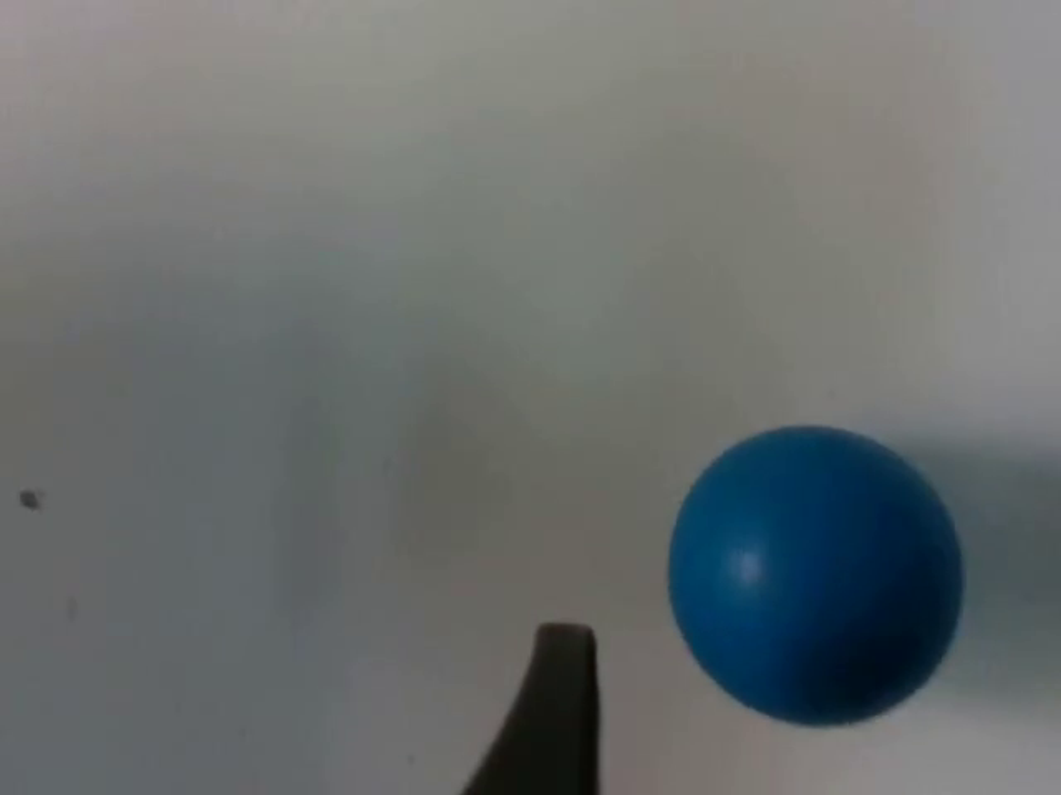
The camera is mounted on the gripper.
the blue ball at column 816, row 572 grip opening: 4.4 centimeters
